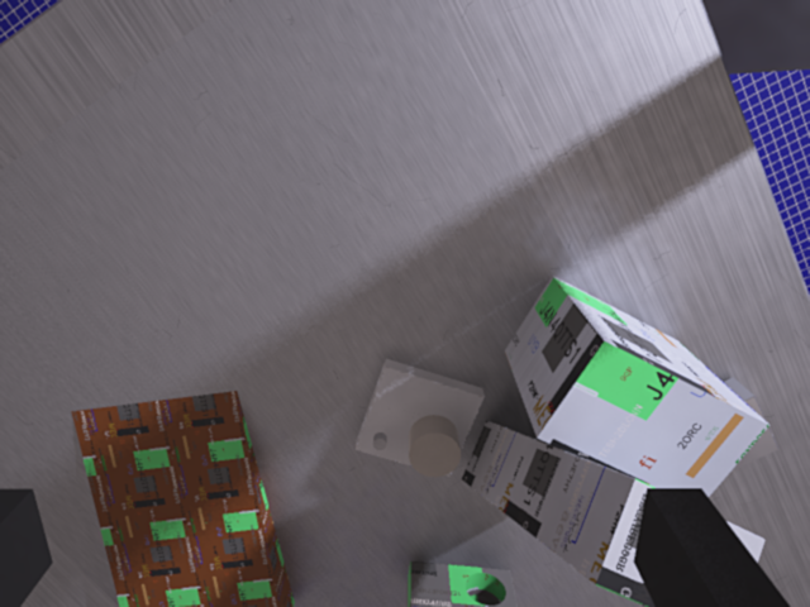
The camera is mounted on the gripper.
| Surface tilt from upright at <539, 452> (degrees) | 0° |
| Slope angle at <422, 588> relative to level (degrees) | 90° |
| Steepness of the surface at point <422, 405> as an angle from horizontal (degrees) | 0° |
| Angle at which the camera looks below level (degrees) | 70° |
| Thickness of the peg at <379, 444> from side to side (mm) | 9 mm |
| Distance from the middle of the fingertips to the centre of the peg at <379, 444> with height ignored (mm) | 149 mm |
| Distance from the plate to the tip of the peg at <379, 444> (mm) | 7 mm |
